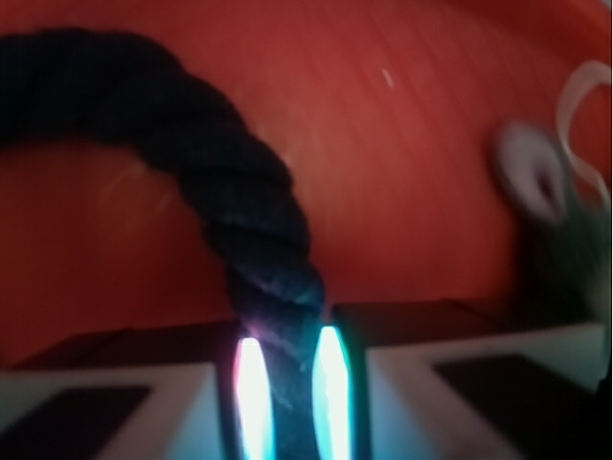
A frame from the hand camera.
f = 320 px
<question>How far is the surface at (x=59, y=215) away from the surface at (x=475, y=110) in mm? Number only.</question>
<answer>103</answer>
<question>What depth would a depth sensor at the camera report for the surface at (x=226, y=66) in mm? Number only.</question>
<answer>67</answer>
<question>Tell me the distance from the viewpoint to the surface at (x=59, y=215). Report lengths in mm. Number only.</question>
<answer>67</answer>
<question>Based on this photo, what's the distance between the surface at (x=480, y=71) and the surface at (x=292, y=120) in mm? Number only.</question>
<answer>51</answer>
<question>How far off is the surface at (x=538, y=72) from whoever took this picture in mm? Number only.</question>
<answer>77</answer>
<question>Next, the distance between the surface at (x=316, y=45) and the surface at (x=538, y=72). Report lengths in mm. Number only.</question>
<answer>61</answer>
<question>depth of the surface at (x=316, y=45)
Report lengths in mm. Number only.</question>
<answer>70</answer>
